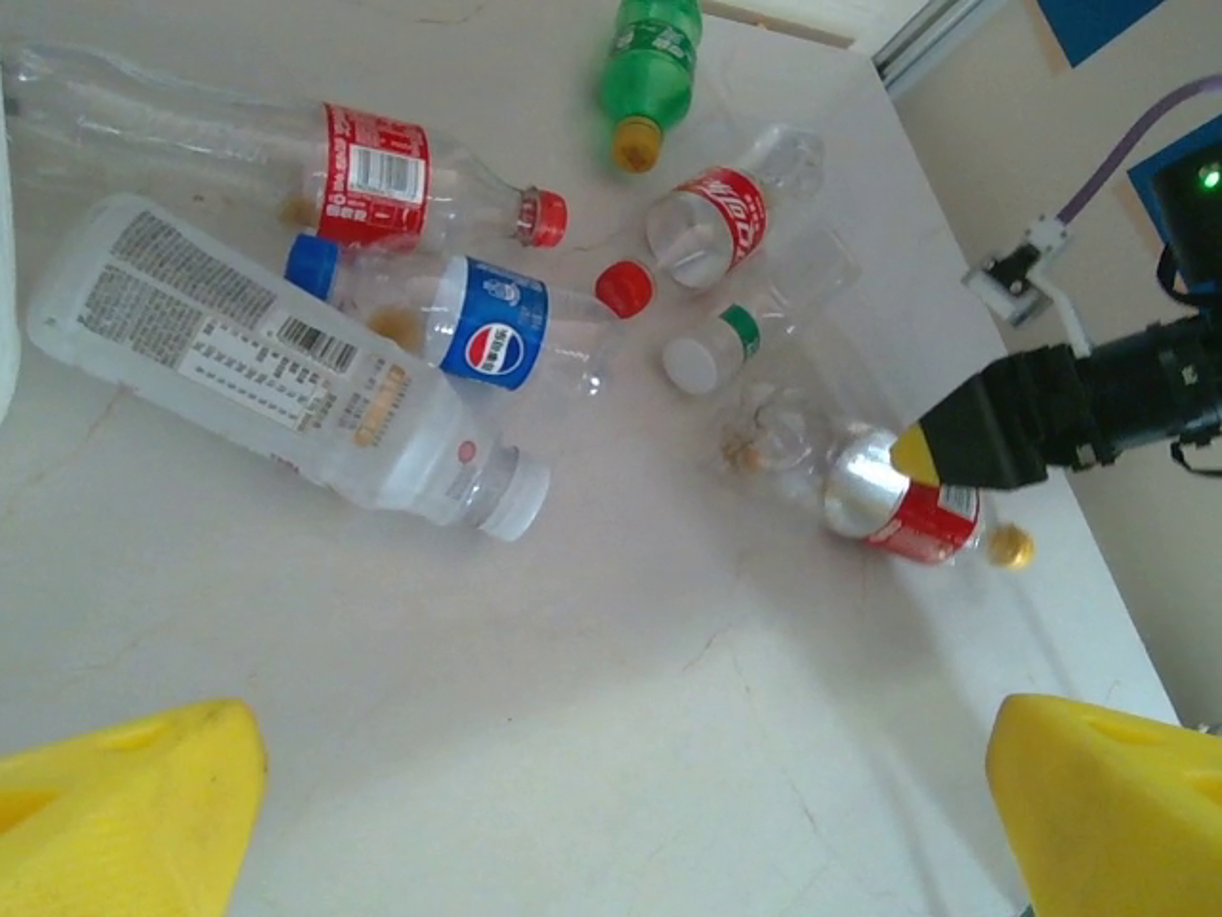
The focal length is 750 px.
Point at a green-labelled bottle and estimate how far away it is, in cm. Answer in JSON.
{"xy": [652, 62], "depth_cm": 47.5}
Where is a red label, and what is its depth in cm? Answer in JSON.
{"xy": [375, 199], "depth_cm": 33.5}
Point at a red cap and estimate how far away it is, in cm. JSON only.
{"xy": [625, 285], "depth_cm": 41.6}
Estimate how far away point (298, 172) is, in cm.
32.2
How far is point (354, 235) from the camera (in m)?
0.342
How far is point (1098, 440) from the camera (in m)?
0.361
